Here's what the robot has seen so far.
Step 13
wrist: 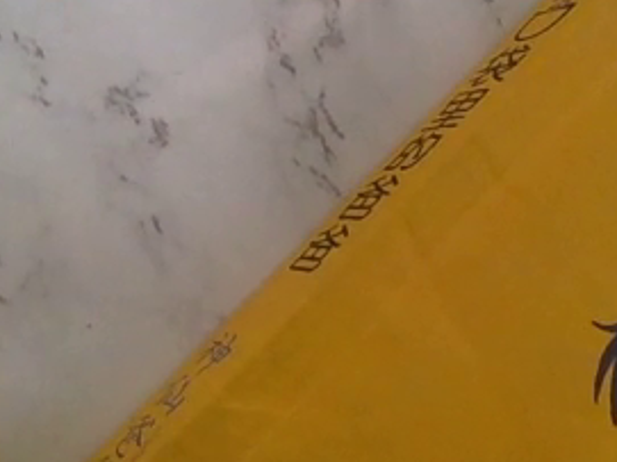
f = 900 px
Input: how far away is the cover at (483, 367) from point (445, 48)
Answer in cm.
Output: 3.8
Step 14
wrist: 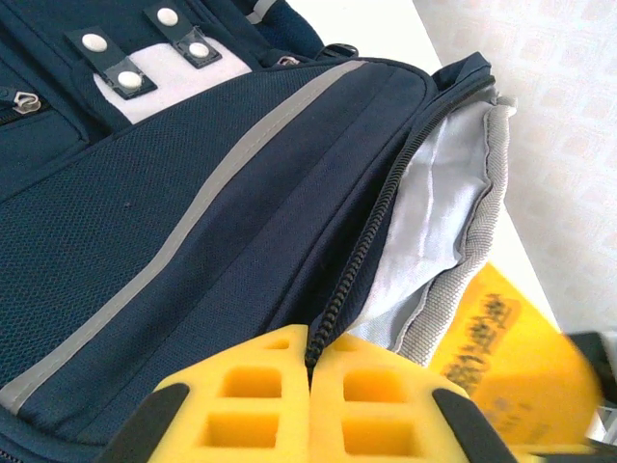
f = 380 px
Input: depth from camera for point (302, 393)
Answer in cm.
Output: 6.2
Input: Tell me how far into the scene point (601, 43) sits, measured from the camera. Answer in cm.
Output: 44.0
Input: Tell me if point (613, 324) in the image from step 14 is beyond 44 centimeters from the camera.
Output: yes
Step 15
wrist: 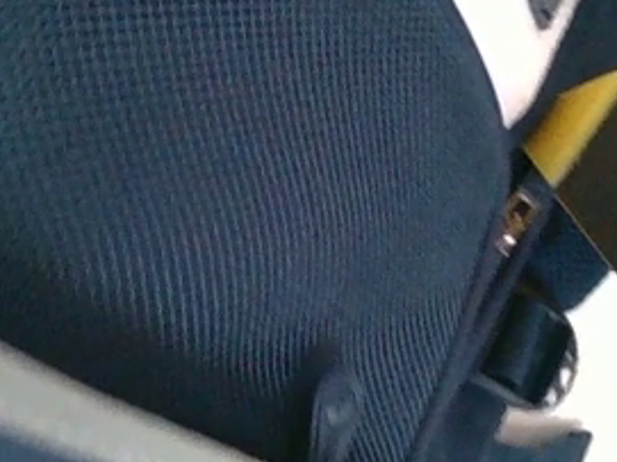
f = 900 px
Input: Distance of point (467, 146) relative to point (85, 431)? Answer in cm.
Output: 9.5
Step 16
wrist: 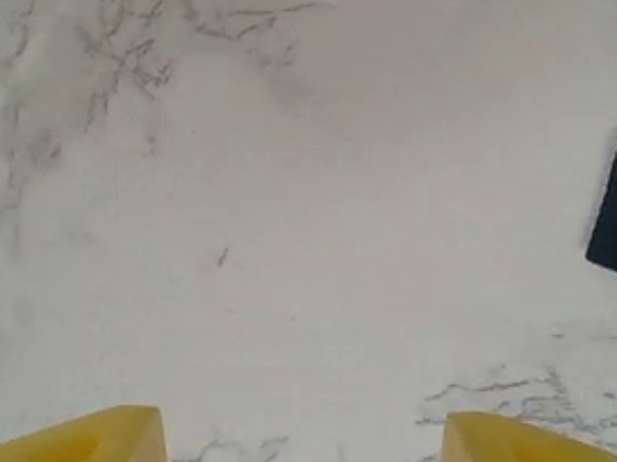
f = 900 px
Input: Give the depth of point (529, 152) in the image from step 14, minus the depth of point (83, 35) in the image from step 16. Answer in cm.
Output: 31.1
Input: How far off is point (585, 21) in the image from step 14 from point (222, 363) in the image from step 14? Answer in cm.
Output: 57.1
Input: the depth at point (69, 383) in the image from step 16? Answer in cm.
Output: 28.6
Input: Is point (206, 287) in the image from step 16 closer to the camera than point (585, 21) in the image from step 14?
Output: yes
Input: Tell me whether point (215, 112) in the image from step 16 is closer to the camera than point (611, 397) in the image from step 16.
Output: no
